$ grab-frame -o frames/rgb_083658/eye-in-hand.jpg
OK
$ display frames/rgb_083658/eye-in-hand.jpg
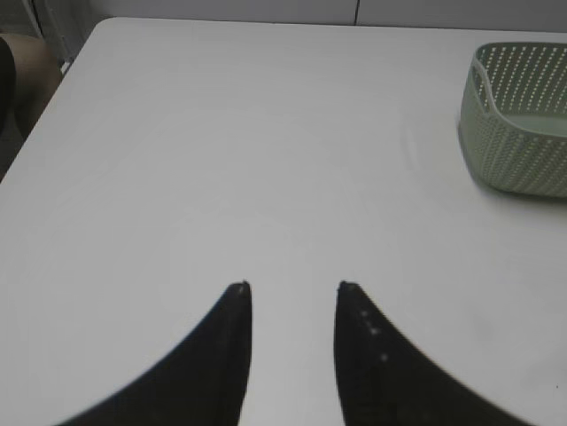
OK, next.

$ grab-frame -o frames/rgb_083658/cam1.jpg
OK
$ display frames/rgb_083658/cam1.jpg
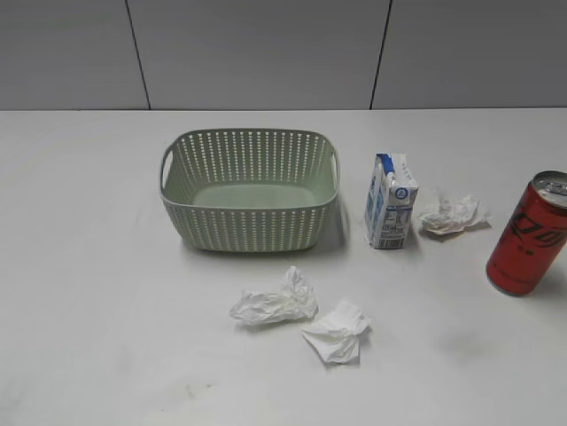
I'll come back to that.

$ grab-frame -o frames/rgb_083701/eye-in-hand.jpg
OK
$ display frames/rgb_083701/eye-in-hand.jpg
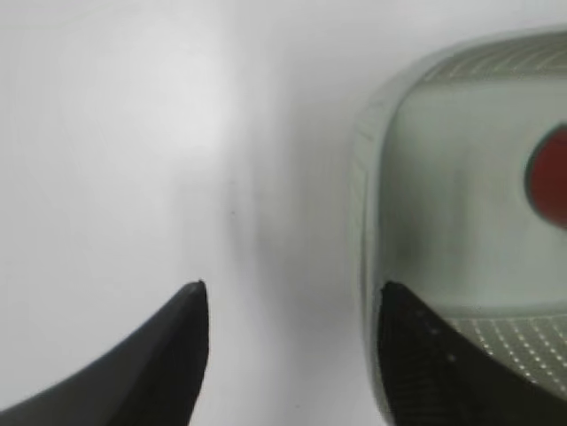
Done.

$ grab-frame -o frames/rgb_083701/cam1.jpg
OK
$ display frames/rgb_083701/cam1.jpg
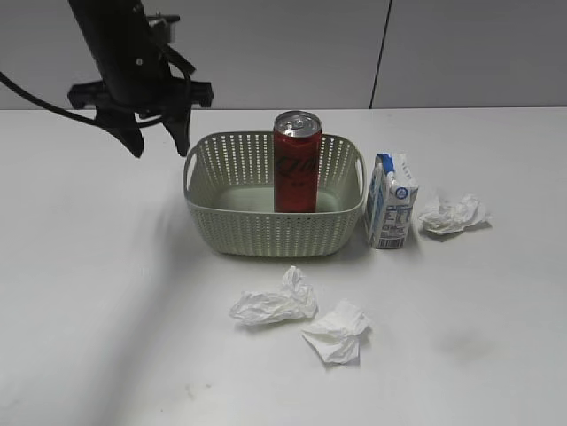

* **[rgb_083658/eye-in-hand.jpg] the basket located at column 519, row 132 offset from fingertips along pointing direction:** 29 cm
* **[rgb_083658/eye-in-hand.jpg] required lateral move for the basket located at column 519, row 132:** Right
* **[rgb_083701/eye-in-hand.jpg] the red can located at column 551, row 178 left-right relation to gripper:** Right
